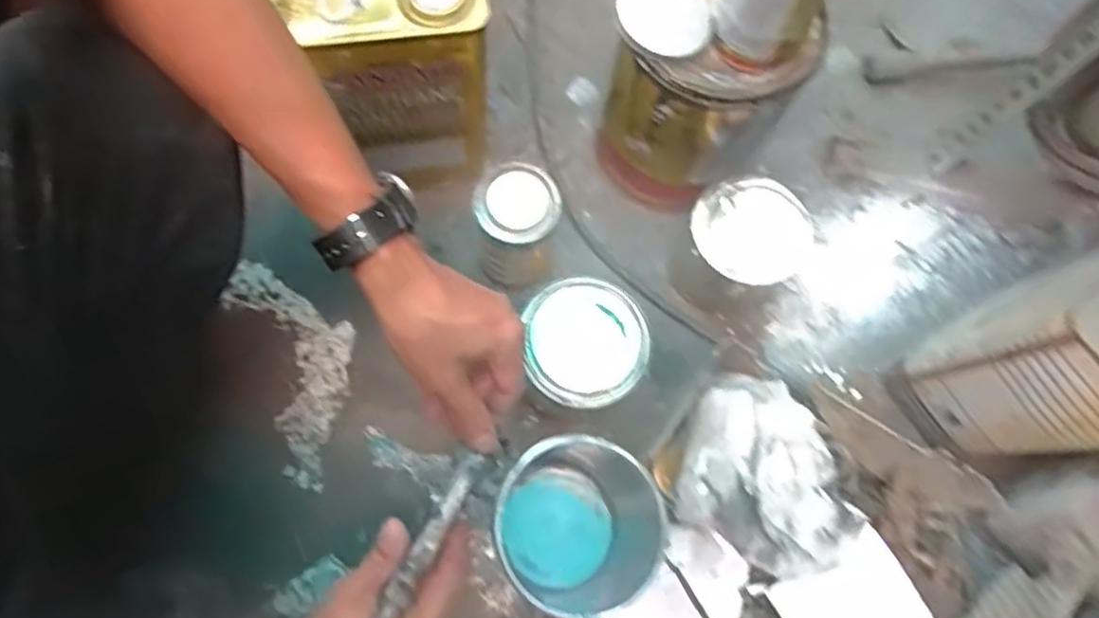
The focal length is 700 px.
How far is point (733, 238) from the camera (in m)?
0.61
